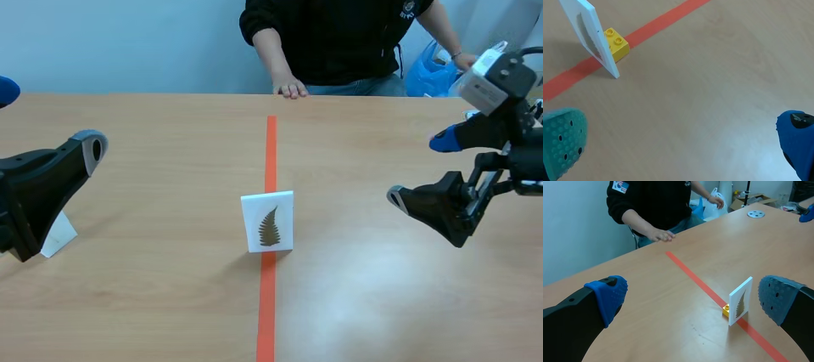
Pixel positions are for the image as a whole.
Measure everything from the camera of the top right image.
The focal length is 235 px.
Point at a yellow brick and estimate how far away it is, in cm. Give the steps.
Position in the image: (615, 43)
Endpoints: (611, 27), (623, 57)
Apparent span = sqrt((623 - 611)^2 + (57 - 27)^2) = 32 px
Real span ≈ 3.7 cm
Depth = focal length * real span / apparent span = 235 * 3.7 / 32 = 27.2 cm
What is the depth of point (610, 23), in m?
0.31
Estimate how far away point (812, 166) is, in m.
0.09
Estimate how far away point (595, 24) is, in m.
0.20
